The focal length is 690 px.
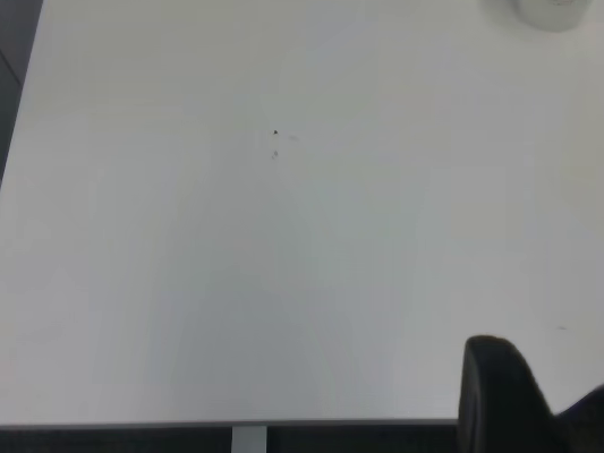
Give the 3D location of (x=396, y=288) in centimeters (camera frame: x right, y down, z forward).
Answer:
(6.9, 4.6, 50.8)

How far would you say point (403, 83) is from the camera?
595 millimetres

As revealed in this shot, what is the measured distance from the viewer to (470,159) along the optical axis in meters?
0.557

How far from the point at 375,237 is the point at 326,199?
0.164ft

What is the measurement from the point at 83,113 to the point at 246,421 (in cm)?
29.9

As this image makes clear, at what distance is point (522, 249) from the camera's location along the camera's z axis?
519 mm

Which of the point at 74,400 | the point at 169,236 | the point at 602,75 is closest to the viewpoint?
the point at 74,400

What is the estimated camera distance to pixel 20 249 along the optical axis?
21.10 inches

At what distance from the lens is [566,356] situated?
1.573 feet

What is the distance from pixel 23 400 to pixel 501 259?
13.89 inches

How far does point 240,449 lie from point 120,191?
2.887ft

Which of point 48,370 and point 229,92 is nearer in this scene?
point 48,370

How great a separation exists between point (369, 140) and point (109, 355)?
0.858 feet

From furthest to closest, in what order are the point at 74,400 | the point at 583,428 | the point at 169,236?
the point at 583,428
the point at 169,236
the point at 74,400

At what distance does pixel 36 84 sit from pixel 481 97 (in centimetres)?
38.1

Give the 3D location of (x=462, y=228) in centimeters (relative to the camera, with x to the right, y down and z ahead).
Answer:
(12.3, 0.1, 52.9)

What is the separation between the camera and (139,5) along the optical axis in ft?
2.131

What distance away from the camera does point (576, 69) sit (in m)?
0.594

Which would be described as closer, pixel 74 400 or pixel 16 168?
pixel 74 400

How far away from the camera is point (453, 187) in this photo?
54.6 centimetres

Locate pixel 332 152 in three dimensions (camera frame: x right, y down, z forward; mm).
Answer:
(25, -61, 566)

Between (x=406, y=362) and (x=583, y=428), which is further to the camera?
(x=583, y=428)

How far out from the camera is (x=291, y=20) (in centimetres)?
63.4
